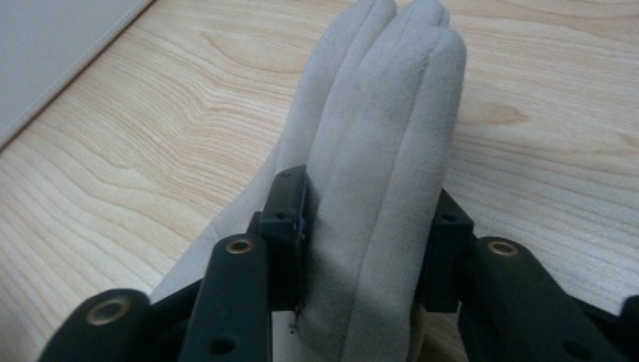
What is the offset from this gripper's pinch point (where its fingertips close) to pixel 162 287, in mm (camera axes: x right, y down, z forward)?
(-63, 30, 0)

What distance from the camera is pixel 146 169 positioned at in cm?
16.5

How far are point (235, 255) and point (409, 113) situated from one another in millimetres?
49

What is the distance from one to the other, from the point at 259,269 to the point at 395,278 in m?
0.031

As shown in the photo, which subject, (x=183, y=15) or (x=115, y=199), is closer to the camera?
(x=115, y=199)

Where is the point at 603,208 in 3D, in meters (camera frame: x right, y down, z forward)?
(0.090, 0.009, 0.102)

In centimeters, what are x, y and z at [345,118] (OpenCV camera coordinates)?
(0.7, -1.7, 8.9)

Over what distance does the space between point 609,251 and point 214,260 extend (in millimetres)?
112

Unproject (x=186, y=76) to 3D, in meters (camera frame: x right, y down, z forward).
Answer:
(-0.079, -0.062, 0.193)

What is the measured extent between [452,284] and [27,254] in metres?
0.194

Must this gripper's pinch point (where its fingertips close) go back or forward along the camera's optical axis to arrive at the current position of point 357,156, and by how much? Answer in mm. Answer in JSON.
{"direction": "back", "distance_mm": 34}

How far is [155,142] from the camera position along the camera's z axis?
173 millimetres

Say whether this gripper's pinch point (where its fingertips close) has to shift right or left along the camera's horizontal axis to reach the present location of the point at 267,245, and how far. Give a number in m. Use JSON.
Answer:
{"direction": "left", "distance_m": 0.020}

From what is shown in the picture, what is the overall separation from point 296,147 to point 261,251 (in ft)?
0.185

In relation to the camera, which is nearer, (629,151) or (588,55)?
(629,151)

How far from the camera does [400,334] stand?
73mm

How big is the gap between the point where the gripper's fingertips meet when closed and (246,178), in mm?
52

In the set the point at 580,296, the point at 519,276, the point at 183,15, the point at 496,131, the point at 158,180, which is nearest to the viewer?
the point at 519,276

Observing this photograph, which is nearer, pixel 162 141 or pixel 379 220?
pixel 379 220

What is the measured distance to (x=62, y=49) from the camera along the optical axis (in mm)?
212

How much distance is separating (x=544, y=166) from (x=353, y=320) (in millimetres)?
89

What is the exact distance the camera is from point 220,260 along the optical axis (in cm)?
6.5

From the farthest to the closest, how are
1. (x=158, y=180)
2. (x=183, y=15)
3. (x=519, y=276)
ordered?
1. (x=183, y=15)
2. (x=158, y=180)
3. (x=519, y=276)

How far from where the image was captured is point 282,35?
18.7 cm

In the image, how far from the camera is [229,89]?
177 millimetres

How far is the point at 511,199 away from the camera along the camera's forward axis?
0.365 ft

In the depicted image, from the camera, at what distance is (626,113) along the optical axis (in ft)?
0.375
